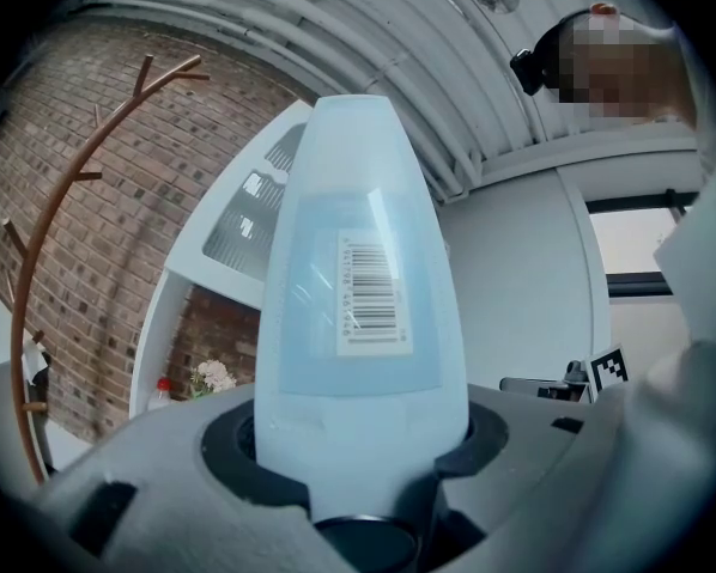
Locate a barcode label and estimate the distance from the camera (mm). [368, 293], 68 millimetres
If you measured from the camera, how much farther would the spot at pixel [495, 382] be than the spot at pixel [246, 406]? 785 millimetres
